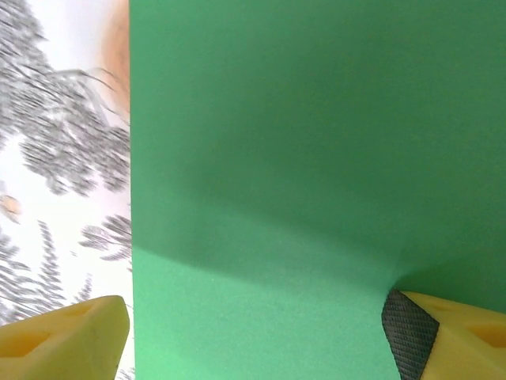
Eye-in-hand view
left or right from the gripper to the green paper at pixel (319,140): right
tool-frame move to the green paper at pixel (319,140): right: 1.6 cm / up: 4.8 cm / forward: 1.3 cm
